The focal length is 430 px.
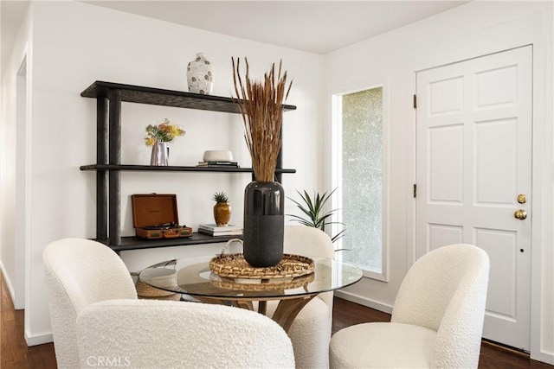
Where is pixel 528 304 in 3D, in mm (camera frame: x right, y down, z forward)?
(1637, 783, 2811)

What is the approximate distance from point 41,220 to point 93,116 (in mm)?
831

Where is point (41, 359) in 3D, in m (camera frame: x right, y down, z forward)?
(-1.48, 1.10, 2.71)

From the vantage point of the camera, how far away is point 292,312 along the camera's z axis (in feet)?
6.09

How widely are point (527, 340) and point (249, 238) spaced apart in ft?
7.24

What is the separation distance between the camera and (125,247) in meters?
2.94

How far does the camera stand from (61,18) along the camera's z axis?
10.1ft

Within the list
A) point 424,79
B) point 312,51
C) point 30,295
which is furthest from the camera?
point 312,51

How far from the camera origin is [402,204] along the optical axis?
3676 mm

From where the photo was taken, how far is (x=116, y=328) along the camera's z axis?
925 millimetres

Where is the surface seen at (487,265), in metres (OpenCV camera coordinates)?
(0.77, 0.30, 1.58)

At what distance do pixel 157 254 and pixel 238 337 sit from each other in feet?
9.05

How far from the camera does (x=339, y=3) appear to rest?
3.18 meters

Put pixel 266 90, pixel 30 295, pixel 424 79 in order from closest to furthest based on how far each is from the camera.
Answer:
pixel 266 90
pixel 30 295
pixel 424 79

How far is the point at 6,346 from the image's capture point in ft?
9.46

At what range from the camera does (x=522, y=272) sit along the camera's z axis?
2.85 m

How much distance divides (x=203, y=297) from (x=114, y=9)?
2703mm

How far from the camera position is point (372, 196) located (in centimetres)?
405

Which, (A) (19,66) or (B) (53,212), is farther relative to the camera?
(A) (19,66)

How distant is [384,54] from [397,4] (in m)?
0.65

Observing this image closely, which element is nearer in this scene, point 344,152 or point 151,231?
point 151,231

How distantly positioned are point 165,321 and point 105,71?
2827 mm
